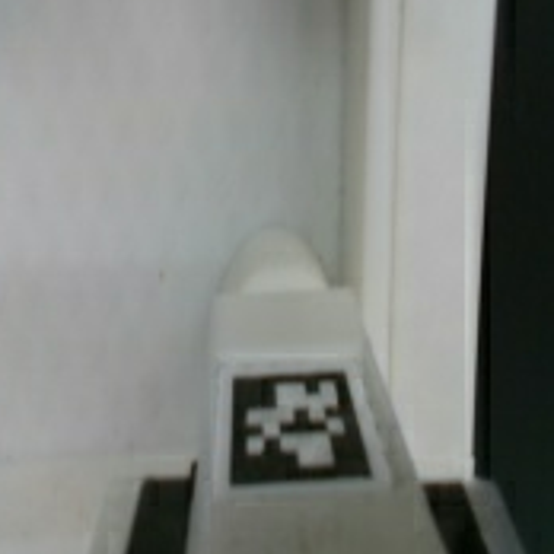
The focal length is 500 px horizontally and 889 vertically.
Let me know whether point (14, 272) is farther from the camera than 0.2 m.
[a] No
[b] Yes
[a]
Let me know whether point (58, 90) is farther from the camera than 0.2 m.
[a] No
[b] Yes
[a]
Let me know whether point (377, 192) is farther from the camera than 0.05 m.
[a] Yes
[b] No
[a]
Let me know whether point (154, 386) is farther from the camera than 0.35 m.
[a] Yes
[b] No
[b]
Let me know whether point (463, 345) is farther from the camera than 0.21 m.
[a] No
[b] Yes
[a]
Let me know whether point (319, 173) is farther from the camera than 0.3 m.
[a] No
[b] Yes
[a]
